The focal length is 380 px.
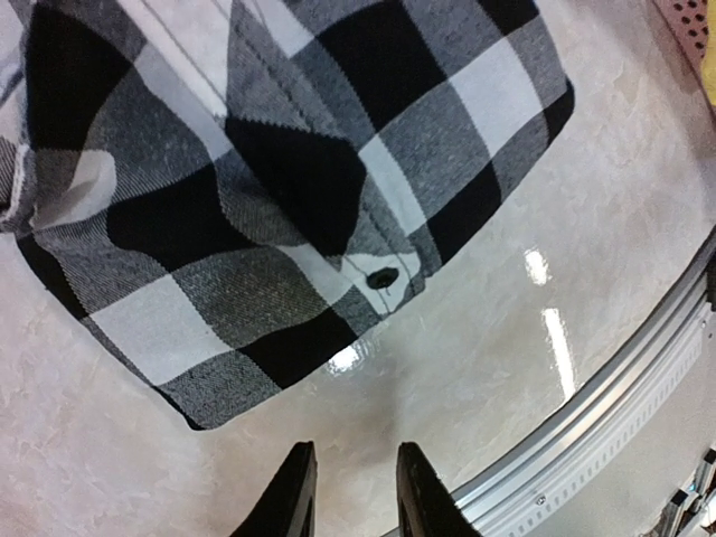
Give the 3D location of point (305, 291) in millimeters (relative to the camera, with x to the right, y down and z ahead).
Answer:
(-17, 10, 132)

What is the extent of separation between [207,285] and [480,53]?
138mm

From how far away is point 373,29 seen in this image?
116mm

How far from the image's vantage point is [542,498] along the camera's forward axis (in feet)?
0.90

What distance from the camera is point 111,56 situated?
7.7 cm

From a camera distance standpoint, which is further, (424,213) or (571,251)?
(571,251)

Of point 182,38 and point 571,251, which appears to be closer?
point 182,38

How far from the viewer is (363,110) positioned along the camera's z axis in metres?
0.12

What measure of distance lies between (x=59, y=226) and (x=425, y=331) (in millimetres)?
180

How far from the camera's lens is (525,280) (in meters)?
0.22

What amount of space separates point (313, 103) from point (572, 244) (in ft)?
0.68

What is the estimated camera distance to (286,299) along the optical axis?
0.13 m

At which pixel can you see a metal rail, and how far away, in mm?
[627,370], 274 mm

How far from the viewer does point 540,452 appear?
0.849 feet

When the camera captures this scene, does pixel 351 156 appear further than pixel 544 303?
No

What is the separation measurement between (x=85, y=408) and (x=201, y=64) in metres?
0.19

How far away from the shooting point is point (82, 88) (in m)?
0.08

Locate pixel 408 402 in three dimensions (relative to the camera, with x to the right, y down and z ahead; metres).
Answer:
(0.031, 0.081, 0.212)
